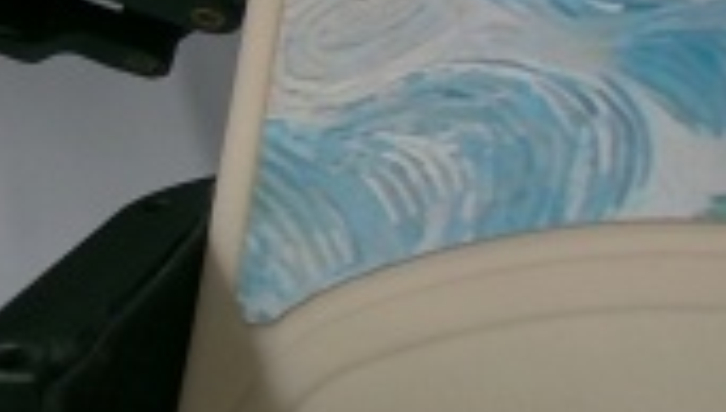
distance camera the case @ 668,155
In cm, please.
Roughly 6.6 cm from the viewpoint.
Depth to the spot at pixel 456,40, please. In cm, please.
The camera is 7.4 cm from the spot at pixel 456,40.
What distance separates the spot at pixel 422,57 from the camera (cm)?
It's 7.4 cm away.
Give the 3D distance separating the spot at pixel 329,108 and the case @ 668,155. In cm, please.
Somewhere around 2.7 cm.
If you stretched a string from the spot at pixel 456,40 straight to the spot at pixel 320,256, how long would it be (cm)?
They're about 2.0 cm apart.
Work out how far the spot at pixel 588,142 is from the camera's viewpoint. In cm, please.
I'd say 6.8 cm.
